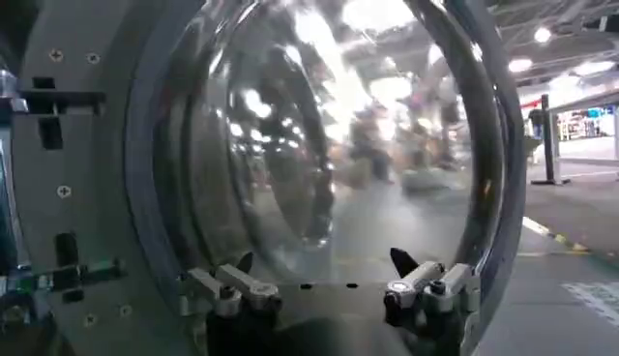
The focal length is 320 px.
What distance separates pixel (111, 191) from the camera?
A: 4.1 inches
B: 6.8 inches
B

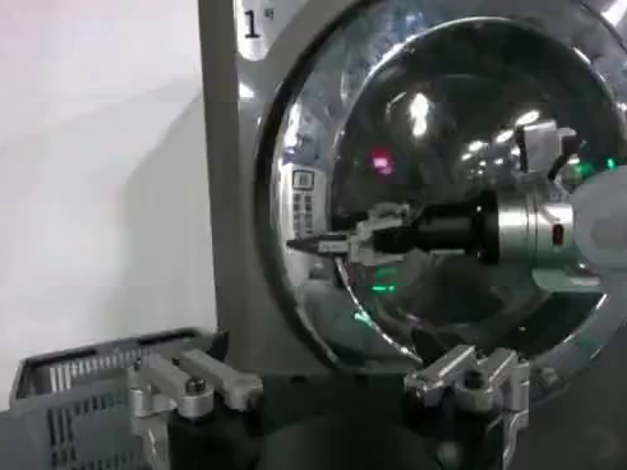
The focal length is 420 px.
What distance separates the door at (470, 139) from the camera?
A: 10.7 inches
B: 23.4 inches
B

